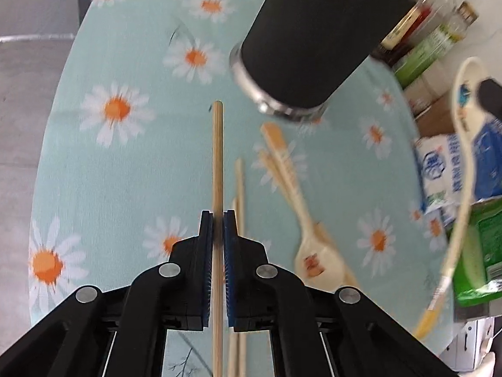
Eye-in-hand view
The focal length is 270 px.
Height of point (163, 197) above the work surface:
0.000 m.
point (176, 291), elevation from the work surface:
0.099 m.
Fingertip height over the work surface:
0.057 m.
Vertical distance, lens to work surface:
0.184 m.
